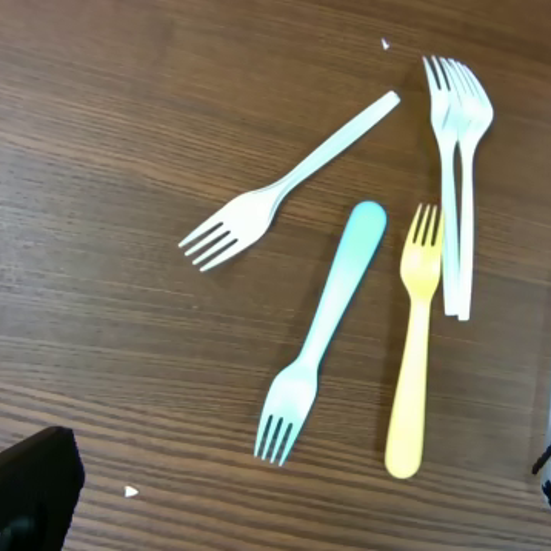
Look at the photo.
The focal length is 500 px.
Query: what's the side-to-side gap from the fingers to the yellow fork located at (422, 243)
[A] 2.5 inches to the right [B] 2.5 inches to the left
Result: A
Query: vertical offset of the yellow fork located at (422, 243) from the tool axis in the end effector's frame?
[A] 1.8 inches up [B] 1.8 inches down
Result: B
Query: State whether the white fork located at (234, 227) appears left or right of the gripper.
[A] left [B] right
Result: A
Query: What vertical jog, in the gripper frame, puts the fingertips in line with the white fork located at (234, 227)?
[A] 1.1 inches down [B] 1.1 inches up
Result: A
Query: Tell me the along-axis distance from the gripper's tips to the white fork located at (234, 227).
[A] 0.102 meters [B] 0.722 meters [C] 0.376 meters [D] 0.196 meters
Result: D
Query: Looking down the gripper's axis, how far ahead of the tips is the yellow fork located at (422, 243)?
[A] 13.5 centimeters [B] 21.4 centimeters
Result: B
